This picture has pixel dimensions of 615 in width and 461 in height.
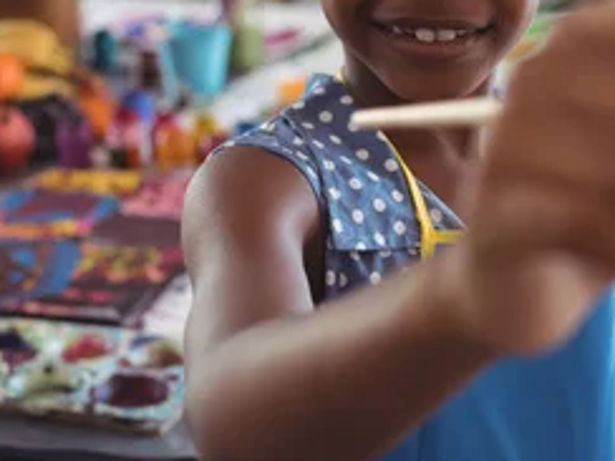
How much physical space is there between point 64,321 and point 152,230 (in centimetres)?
24

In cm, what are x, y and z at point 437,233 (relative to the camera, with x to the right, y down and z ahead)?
(8, 0, 81)

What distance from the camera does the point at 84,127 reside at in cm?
169

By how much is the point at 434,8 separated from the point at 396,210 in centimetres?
13

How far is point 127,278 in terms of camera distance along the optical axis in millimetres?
1295

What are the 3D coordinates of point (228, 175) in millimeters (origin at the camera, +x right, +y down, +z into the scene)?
(-44, -31, 741)

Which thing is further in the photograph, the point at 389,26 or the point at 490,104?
the point at 389,26

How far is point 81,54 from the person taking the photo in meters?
2.13

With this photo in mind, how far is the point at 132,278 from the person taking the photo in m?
1.29

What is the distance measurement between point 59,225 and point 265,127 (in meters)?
0.71

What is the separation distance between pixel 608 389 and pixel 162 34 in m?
1.38

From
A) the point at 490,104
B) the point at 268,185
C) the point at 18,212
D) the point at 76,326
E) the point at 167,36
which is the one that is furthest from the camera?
the point at 167,36

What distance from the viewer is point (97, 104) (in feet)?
5.85

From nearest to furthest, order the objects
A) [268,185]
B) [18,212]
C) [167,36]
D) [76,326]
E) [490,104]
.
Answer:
1. [490,104]
2. [268,185]
3. [76,326]
4. [18,212]
5. [167,36]

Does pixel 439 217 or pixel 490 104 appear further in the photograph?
pixel 439 217

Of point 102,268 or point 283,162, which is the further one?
point 102,268

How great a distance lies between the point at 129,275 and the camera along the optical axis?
1.30m

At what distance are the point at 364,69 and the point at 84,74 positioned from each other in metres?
1.10

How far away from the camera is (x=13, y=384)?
108 cm

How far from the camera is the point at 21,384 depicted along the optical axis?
3.54 feet

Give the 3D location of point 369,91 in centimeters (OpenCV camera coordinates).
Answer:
(4, -9, 86)

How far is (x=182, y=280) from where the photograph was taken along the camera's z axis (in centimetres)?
129

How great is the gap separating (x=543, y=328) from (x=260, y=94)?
1545mm
